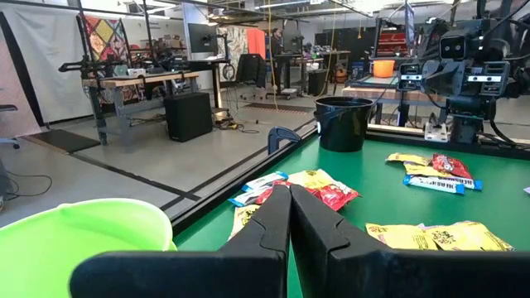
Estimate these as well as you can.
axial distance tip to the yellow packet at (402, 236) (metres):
0.190
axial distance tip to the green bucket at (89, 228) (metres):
0.115
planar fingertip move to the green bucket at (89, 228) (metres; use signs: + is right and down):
-0.179, 0.099
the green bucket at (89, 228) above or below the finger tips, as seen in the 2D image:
below
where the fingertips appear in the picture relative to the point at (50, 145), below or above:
below
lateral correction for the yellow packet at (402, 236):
right
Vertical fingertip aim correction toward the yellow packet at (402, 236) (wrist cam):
down
